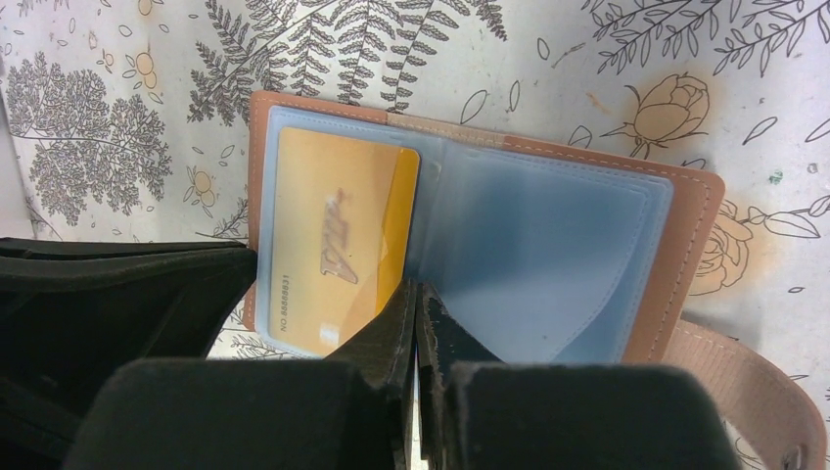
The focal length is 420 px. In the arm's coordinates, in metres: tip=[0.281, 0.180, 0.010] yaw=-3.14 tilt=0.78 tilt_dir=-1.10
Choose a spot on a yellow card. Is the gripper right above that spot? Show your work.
Yellow card: at (346, 178)
Spot straight below the gripper: (425, 286)
Error right in the picture ≈ -0.024 m
Error up in the picture ≈ 0.040 m
Picture right, in the arm's axes = (cos(yaw), sin(yaw)) = (cos(-3.14), sin(-3.14)) = (-1.000, -0.002)
Picture up, in the arm's axes = (-sin(yaw), cos(yaw)) = (0.002, -1.000)
Move = error right × picture right + error up × picture up = -0.024 × (-1.000, -0.002) + 0.040 × (0.002, -1.000) = (0.024, -0.040) m
New position = tip + move = (0.281, 0.180) + (0.024, -0.040) = (0.305, 0.140) m
Distance to move = √(0.024² + (-0.040)²) = 0.047 m
Lined up (within 0.02 m)? 0.047 ≥ 0.02, so no
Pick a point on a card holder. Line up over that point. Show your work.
Card holder: at (537, 229)
Spot straight below the gripper: (425, 286)
Error right in the picture ≈ 0.041 m
Error up in the picture ≈ 0.026 m
Picture right, in the arm's axes = (cos(yaw), sin(yaw)) = (cos(-3.14), sin(-3.14)) = (-1.000, -0.002)
Picture up, in the arm's axes = (-sin(yaw), cos(yaw)) = (0.002, -1.000)
Move = error right × picture right + error up × picture up = 0.041 × (-1.000, -0.002) + 0.026 × (0.002, -1.000) = (-0.041, -0.026) m
New position = tip + move = (0.281, 0.180) + (-0.041, -0.026) = (0.240, 0.154) m
Distance to move = √((-0.041)² + (-0.026)²) = 0.049 m
Lined up already (within 0.02 m)? 0.049 ≥ 0.02, so no
